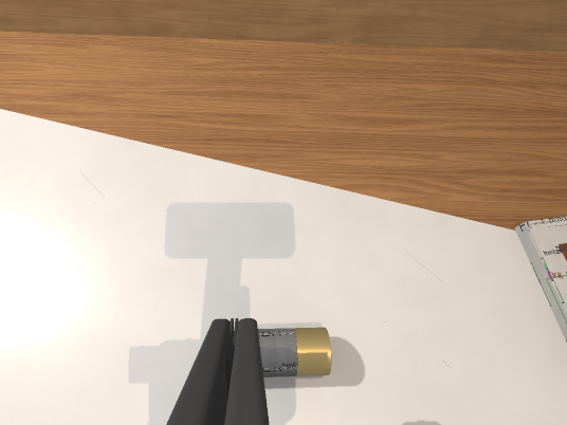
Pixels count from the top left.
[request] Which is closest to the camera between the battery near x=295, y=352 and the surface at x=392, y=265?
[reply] The battery near x=295, y=352.
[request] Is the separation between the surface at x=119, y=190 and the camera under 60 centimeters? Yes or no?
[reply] Yes.
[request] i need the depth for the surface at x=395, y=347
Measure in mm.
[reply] 233 millimeters.
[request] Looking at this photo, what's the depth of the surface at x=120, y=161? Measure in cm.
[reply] 27.5 centimeters.
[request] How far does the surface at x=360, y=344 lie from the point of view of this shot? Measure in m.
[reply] 0.232 meters.
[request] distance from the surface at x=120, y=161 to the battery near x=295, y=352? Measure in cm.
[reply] 18.6 centimeters.
